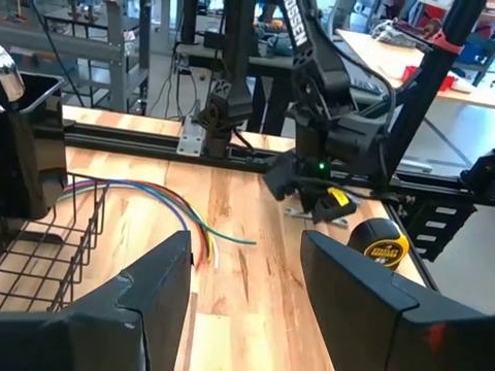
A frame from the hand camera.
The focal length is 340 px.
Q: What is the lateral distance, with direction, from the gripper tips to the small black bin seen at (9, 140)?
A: Left 20.0 cm
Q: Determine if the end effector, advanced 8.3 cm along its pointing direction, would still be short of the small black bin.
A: Yes
